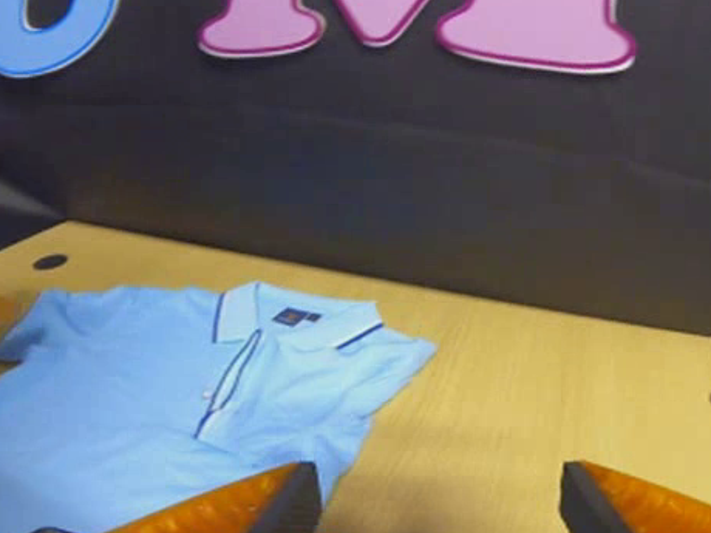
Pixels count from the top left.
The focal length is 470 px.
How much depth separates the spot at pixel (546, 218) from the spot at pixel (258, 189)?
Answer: roughly 0.12 metres
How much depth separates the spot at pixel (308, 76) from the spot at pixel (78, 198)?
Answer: roughly 0.29 metres
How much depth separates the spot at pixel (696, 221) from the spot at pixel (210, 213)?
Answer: roughly 0.26 metres
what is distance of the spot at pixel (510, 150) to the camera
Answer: roughly 0.41 metres
